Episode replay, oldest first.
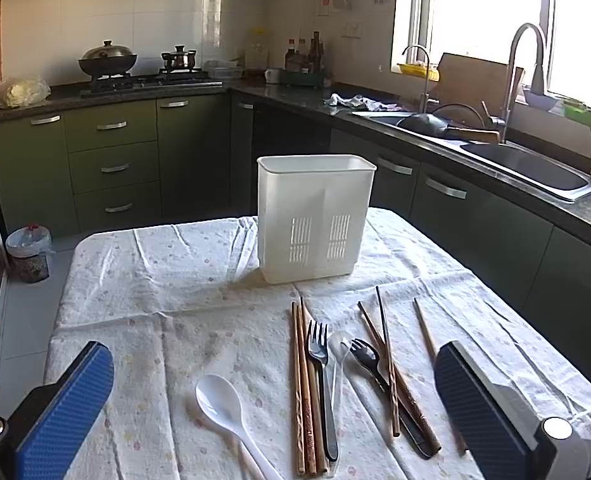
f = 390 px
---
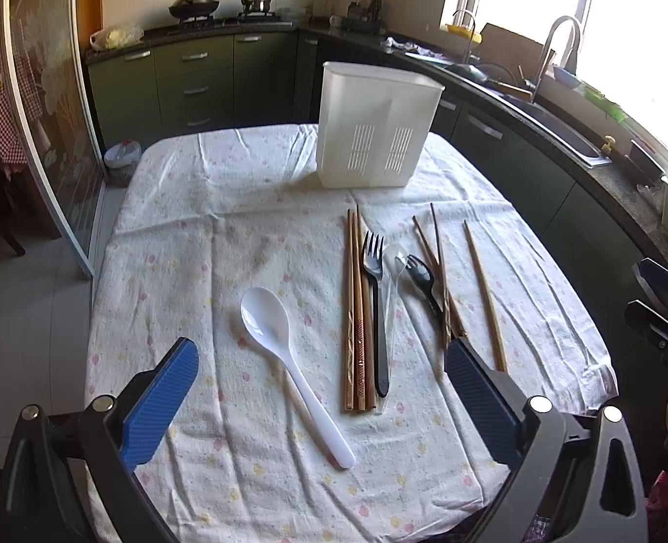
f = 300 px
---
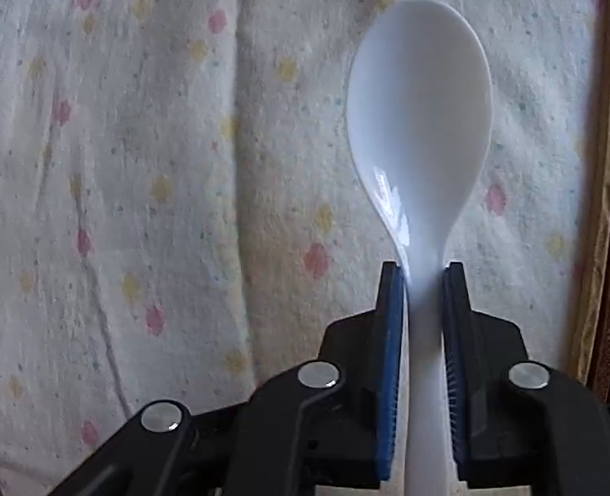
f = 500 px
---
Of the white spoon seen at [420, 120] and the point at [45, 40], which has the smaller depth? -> the white spoon seen at [420, 120]
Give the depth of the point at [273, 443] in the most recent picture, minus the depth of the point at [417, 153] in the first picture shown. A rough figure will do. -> -90 centimetres
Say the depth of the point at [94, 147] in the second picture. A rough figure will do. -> 119 centimetres
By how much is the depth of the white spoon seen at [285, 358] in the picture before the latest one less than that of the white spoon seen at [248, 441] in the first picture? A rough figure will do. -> 7 centimetres
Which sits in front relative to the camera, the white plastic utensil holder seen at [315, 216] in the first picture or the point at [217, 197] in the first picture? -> the white plastic utensil holder seen at [315, 216] in the first picture
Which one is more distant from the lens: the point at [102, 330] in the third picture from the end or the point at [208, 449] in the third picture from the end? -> the point at [102, 330] in the third picture from the end
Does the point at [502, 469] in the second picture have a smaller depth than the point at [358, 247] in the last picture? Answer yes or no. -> no
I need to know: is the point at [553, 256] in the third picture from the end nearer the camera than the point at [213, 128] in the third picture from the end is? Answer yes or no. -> yes
